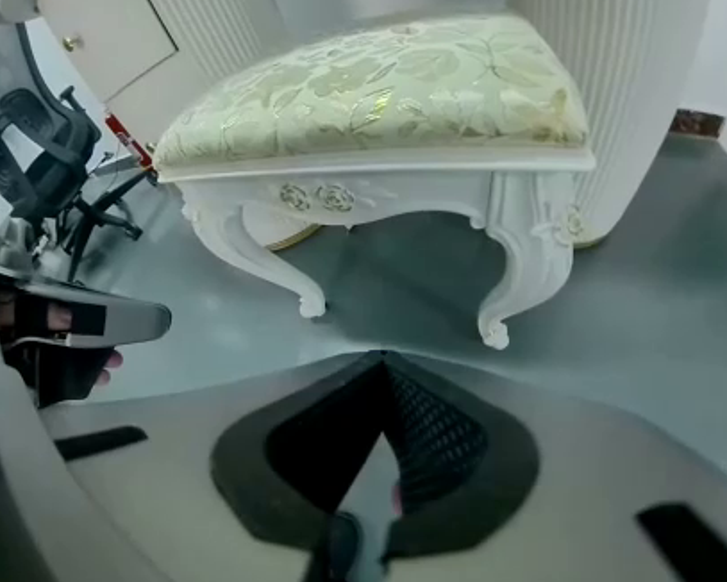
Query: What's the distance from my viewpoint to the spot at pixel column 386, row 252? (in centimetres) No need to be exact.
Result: Around 56 centimetres.
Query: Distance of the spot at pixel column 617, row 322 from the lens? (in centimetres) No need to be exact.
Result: Its depth is about 37 centimetres.
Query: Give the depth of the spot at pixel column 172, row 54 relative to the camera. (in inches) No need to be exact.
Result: Maybe 9 inches.
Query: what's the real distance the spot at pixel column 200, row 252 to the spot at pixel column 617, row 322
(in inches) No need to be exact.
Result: 40 inches or so.
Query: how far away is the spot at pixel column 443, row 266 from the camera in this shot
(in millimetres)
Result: Close to 510 millimetres.
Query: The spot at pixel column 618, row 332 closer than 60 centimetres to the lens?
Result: Yep.
